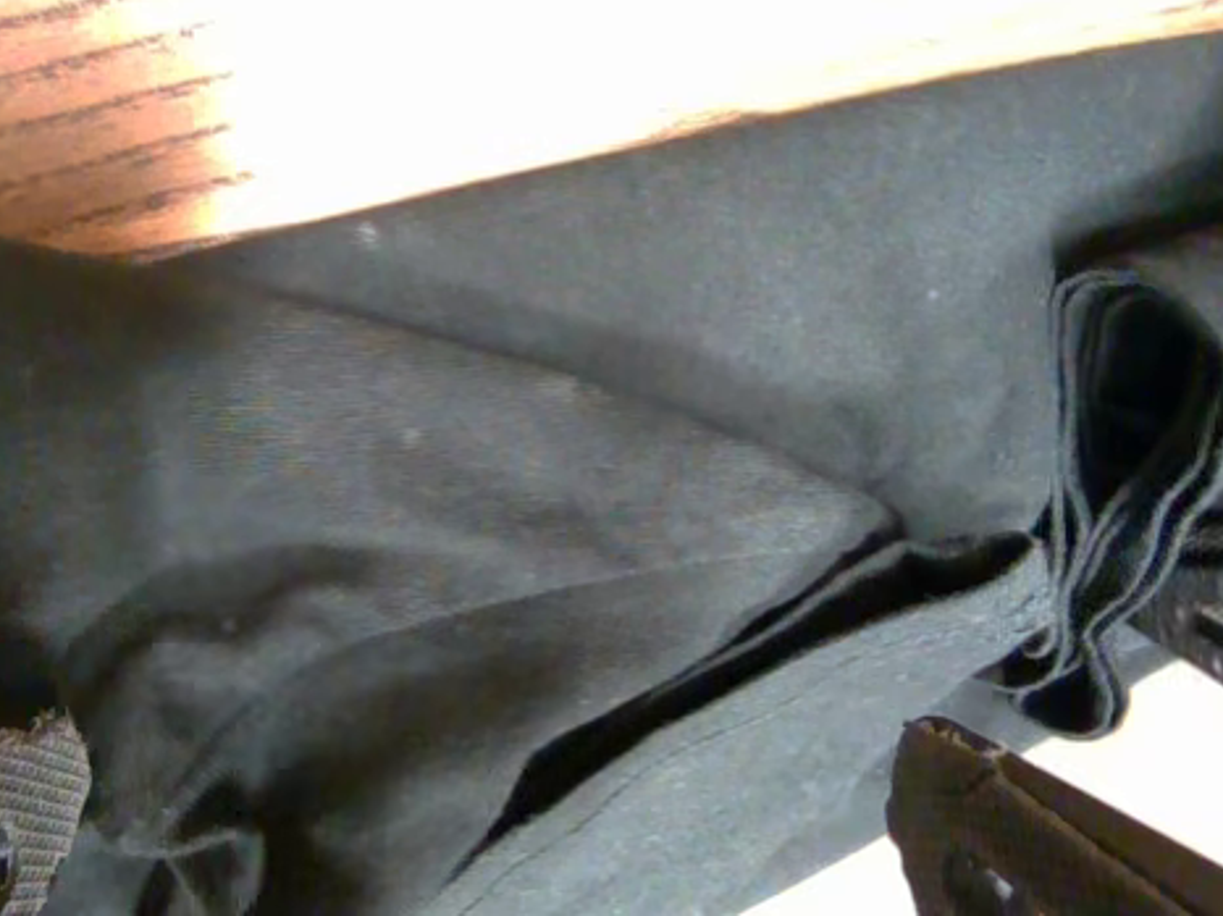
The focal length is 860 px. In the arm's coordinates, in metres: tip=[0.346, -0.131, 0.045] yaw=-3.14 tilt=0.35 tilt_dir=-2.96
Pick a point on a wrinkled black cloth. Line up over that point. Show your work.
Wrinkled black cloth: pixel (492, 507)
Where the gripper would land: (405, 585)
Error right in the picture ~ 0.014 m
Error up in the picture ~ 0.010 m
Picture right, in the arm's axes = (cos(yaw), sin(yaw)) = (cos(-3.14), sin(-3.14)) = (-1.000, -0.002)
Picture up, in the arm's axes = (-sin(yaw), cos(yaw)) = (0.002, -1.000)
Move = error right * picture right + error up * picture up = 0.014 * (-1.000, -0.002) + 0.010 * (0.002, -1.000) = (-0.014, -0.010) m
New position = tip + move = (0.346, -0.131) + (-0.014, -0.010) = (0.332, -0.141) m
Distance to move = sqrt((-0.014)**2 + (-0.010)**2) = 0.017 m
Lined up before moving (within 0.02 m)? 0.017 < 0.02, so yes
